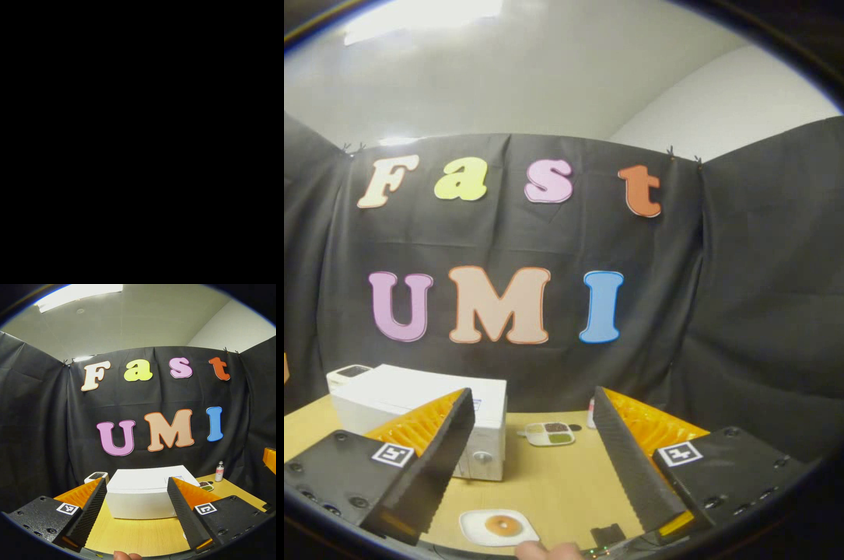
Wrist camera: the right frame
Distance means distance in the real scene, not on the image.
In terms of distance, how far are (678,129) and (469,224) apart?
1.65 meters

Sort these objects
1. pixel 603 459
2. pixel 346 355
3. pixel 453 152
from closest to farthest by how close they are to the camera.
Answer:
1. pixel 603 459
2. pixel 346 355
3. pixel 453 152

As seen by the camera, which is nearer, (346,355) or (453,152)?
(346,355)

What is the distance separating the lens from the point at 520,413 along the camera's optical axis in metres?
0.87

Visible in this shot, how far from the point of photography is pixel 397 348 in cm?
75.6

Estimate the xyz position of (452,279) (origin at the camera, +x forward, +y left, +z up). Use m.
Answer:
(0.855, 0.407, 0.003)

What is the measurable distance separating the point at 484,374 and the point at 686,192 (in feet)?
4.29

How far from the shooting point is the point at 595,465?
536 mm

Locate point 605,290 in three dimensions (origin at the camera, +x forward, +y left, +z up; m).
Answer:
(0.987, -0.166, -0.047)

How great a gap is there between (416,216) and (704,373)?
4.394 ft

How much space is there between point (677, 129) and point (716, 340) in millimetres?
1609

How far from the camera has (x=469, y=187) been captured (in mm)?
891

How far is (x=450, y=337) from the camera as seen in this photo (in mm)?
842

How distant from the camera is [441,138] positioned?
0.84 metres

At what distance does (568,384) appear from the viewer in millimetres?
939

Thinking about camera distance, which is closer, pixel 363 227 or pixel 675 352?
pixel 363 227

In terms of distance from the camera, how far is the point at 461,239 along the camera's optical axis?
2.854 feet

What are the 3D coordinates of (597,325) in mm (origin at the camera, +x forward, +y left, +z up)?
(974, -133, -203)

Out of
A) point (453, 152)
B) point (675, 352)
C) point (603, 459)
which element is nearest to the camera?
point (603, 459)

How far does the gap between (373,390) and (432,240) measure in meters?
0.63

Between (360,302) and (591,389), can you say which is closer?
(360,302)

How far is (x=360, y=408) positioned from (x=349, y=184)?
0.95m

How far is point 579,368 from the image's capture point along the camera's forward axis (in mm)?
954
